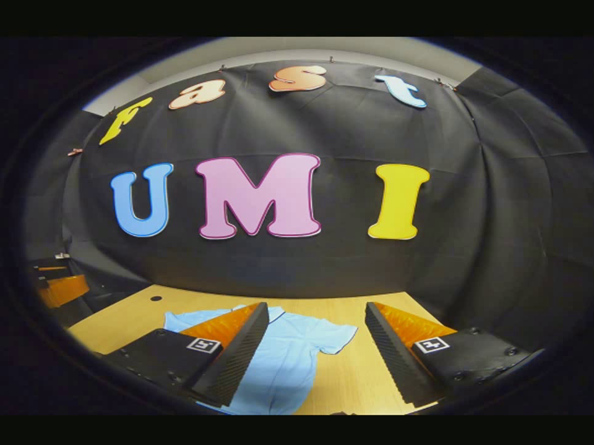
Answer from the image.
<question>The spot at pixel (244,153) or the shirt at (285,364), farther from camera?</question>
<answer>The more distant is the spot at pixel (244,153).</answer>
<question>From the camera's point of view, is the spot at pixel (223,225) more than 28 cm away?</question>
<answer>Yes.</answer>
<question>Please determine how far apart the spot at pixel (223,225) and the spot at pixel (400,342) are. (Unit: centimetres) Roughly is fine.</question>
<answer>They're about 59 cm apart.</answer>
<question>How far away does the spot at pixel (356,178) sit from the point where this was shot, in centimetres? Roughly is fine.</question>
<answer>About 53 cm from the camera.</answer>
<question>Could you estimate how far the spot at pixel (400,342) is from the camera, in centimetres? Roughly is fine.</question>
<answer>About 7 cm from the camera.</answer>
